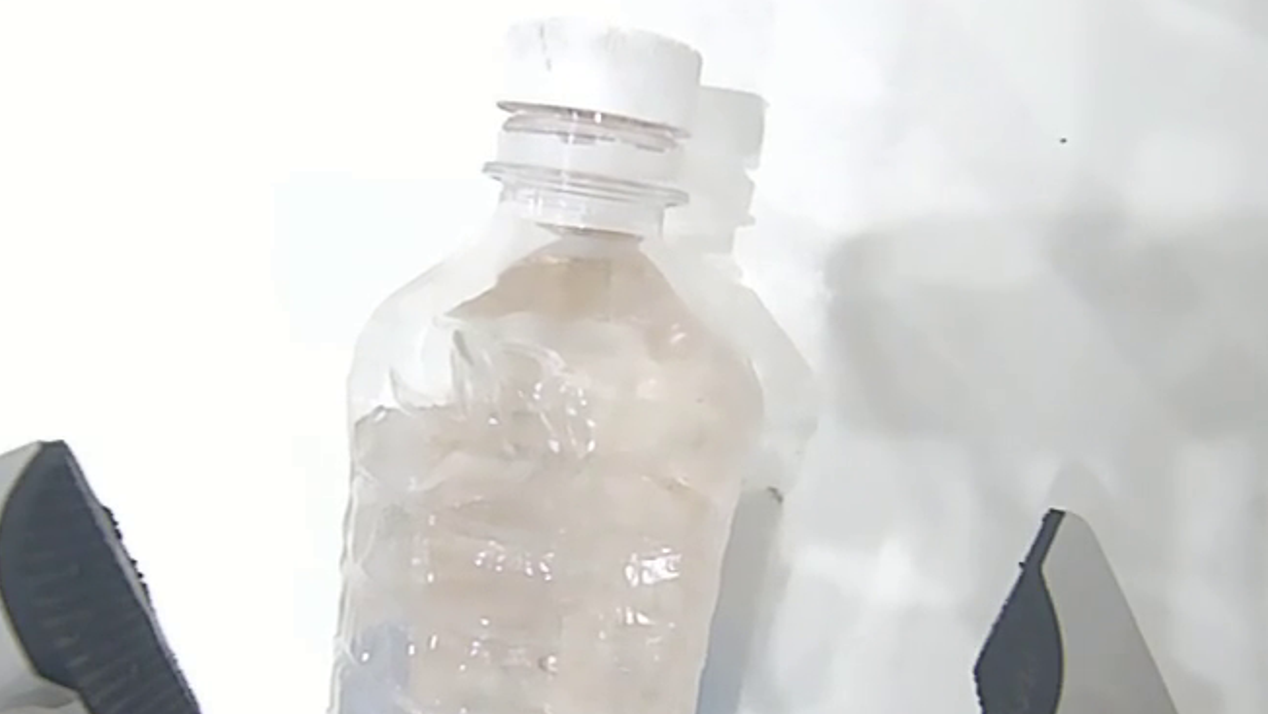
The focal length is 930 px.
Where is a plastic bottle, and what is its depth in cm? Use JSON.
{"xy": [553, 434], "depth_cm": 13.6}
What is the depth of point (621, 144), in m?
0.130
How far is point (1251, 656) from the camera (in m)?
0.159
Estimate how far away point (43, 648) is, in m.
0.097
